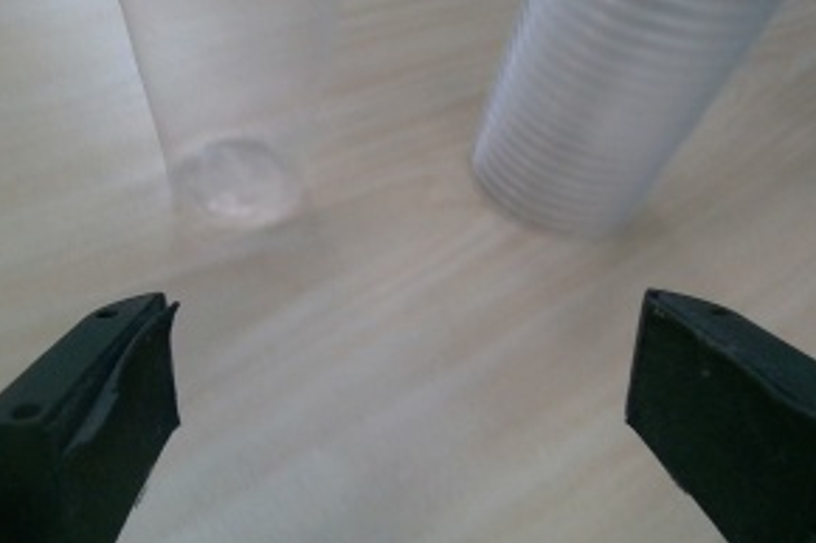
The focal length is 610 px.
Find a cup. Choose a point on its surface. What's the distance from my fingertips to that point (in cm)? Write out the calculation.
Where the fingertips would meet: pixel (399, 322), depth ≈ 11.2 cm
Cup: pixel (642, 18), depth ≈ 16.4 cm
Forward = object depth - fingertip depth = 16.4 - 11.2 = 5.2 cm
Right of the fingertips ≈ 7.1 cm
Down from the fingertips ≈ -7.9 cm
Distance = √(forward² + right² + down²) = √(5.2² + 7.1² + (-7.9)²) = 11.8 cm
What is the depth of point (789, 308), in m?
0.223
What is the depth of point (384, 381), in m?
0.184
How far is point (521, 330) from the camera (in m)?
0.202
